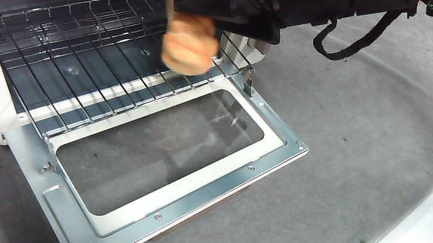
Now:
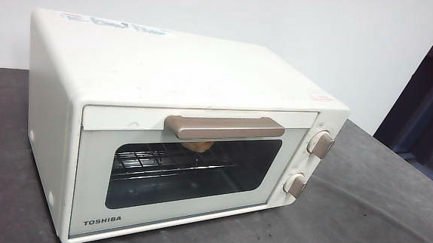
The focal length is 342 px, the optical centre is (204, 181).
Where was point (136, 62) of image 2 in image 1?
out of view
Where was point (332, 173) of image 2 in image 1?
hidden
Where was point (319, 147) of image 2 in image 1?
out of view
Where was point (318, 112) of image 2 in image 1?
out of view
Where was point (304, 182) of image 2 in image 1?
hidden
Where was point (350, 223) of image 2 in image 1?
[328, 72]
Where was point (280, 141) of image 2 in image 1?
out of view
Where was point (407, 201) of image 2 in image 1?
[396, 38]
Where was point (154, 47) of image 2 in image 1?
out of view
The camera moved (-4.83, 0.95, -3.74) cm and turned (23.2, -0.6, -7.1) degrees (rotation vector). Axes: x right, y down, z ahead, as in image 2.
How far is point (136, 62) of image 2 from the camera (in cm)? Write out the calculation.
Same point in image 1: out of view, so can't triangulate
Depth ≈ 35.3 cm
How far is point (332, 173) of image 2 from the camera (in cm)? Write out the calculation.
Same point in image 1: hidden, so can't triangulate
Depth ≈ 76.6 cm
